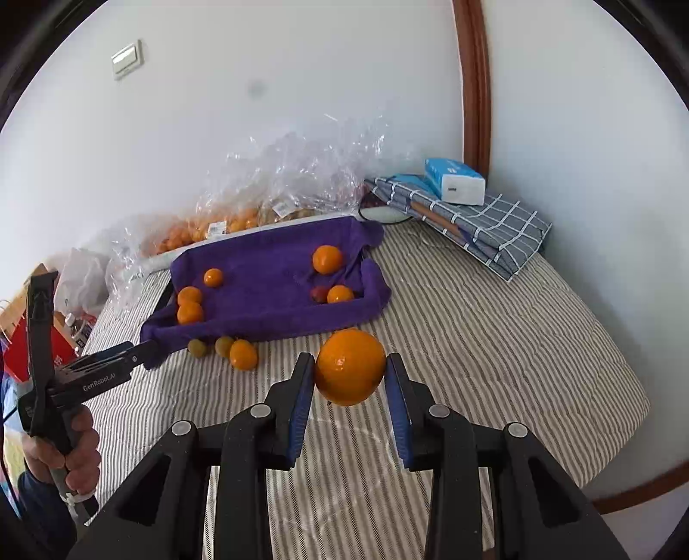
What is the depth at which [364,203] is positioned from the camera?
0.491 metres

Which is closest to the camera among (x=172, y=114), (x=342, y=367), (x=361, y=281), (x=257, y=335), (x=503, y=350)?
(x=342, y=367)

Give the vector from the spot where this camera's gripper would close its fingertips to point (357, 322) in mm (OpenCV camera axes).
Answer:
(7, -3, 174)

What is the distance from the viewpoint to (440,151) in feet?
1.907

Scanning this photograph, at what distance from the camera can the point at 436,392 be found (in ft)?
0.778

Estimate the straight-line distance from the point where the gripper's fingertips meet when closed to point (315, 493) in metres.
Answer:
0.148

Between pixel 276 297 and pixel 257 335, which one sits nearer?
pixel 257 335

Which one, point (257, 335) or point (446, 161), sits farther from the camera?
point (446, 161)

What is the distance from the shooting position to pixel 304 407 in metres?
0.090

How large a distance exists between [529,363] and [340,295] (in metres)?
0.234

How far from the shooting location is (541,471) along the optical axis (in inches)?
1.82

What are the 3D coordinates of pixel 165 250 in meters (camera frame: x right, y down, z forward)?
(-0.408, -0.094, 0.477)

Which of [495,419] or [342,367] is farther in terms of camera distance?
[495,419]

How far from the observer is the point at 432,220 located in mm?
399

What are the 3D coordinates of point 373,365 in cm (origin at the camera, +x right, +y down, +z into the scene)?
(1.0, 3.1, 10.9)

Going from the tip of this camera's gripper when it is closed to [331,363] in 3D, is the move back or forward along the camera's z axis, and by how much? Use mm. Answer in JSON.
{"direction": "back", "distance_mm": 21}

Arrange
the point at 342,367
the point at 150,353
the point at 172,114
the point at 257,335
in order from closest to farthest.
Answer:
the point at 342,367, the point at 150,353, the point at 257,335, the point at 172,114

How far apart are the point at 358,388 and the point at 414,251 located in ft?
1.108

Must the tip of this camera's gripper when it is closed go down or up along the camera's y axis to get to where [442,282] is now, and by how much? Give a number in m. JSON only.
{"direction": "up", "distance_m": 0.051}

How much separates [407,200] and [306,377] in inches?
15.40

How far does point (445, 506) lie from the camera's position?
4.2cm

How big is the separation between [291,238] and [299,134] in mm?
256

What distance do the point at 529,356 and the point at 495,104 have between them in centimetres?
56.9

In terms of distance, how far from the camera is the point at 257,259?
16.75 inches

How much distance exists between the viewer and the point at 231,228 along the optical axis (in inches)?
19.20

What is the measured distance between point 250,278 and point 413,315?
250mm

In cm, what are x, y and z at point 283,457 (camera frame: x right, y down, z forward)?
(-1.9, 4.7, 6.3)
